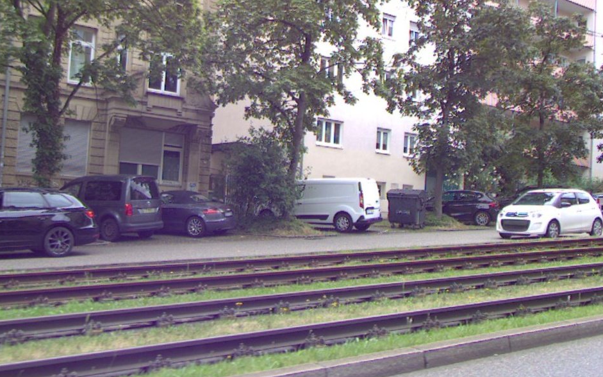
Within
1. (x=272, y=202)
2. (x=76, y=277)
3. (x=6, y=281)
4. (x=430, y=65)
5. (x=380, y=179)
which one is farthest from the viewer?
(x=380, y=179)

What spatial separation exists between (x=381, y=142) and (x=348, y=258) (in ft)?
71.7

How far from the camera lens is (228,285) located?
844 cm

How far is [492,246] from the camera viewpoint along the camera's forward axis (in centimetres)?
1446

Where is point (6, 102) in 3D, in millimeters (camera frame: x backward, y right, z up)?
(-20749, -10225, 2853)

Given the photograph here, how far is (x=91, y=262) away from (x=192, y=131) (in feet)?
50.6

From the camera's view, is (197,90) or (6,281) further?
(197,90)

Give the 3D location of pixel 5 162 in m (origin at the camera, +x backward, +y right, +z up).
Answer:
(-20.81, -10.29, 0.85)

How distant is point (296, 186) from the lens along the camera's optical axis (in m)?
20.8

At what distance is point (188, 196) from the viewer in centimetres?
1930

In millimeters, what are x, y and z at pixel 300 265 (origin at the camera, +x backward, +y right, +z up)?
(-9550, -32, -1109)

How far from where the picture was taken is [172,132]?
24.9 meters

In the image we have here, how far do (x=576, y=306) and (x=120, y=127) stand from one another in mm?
19236

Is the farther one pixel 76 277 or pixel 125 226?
pixel 125 226

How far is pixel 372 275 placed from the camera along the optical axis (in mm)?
9970

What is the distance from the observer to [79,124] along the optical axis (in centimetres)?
2258

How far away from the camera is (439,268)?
1068 cm

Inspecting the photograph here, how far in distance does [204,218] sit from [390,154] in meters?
15.6

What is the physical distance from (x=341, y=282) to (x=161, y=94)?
16.3m

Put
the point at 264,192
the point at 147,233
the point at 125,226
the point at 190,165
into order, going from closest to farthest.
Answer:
1. the point at 125,226
2. the point at 147,233
3. the point at 264,192
4. the point at 190,165

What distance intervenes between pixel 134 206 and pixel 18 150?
704cm

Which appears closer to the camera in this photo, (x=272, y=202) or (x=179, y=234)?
(x=179, y=234)

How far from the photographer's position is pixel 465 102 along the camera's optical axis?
2537cm
